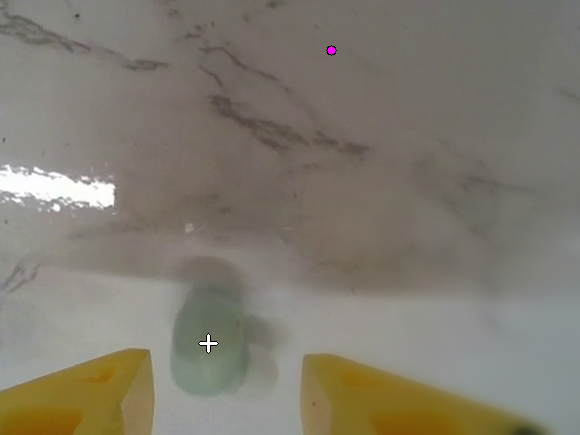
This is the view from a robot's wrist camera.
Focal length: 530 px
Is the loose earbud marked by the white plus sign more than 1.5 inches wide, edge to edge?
No
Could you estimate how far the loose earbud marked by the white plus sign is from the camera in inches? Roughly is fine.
About 4 inches from the camera.
